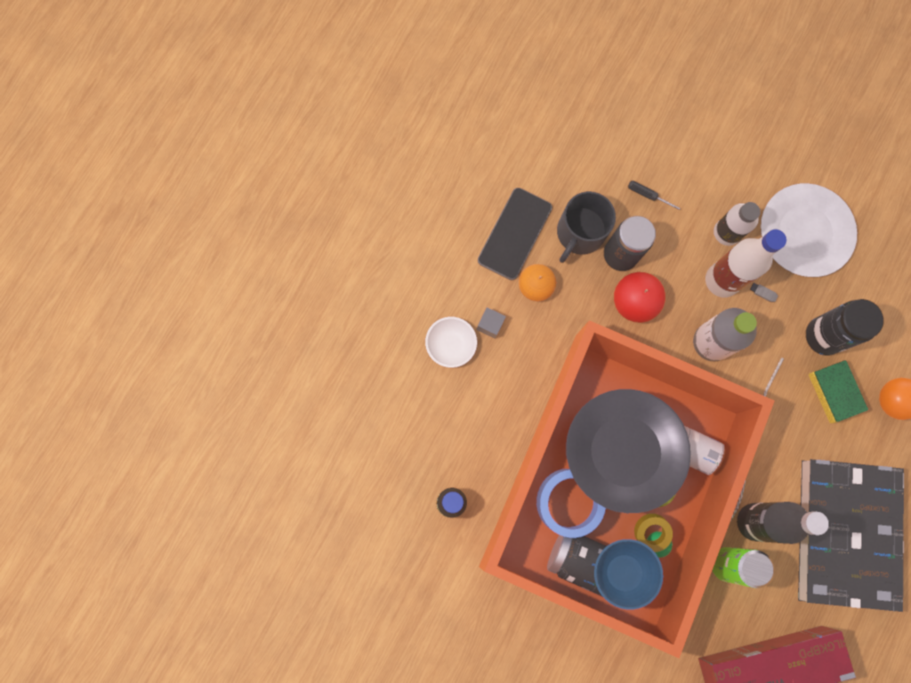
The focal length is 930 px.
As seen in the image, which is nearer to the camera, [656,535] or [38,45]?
[656,535]

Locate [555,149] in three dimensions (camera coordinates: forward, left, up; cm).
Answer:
(156.9, -16.9, 32.4)

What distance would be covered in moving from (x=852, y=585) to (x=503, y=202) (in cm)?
81.5

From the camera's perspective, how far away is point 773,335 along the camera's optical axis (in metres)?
1.525

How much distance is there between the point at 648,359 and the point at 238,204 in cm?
70.9

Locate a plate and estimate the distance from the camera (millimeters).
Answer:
(810, 229), 1557 millimeters

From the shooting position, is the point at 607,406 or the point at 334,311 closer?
the point at 607,406

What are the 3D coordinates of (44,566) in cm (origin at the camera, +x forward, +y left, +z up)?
(141.1, 62.4, -34.3)

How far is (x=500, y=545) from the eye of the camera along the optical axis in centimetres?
132.7

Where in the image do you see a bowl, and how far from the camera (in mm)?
[628,574], 1365 mm

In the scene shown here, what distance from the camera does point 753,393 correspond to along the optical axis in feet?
4.537

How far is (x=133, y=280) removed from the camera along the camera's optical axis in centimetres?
149.8

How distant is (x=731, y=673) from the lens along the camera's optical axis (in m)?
1.354

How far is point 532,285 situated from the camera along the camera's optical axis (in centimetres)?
147.0

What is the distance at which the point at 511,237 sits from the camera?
152.9 cm

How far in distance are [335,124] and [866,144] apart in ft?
2.983

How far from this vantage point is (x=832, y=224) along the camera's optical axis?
156.0 cm

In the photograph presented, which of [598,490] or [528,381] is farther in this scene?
[528,381]

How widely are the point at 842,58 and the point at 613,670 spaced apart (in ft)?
3.635
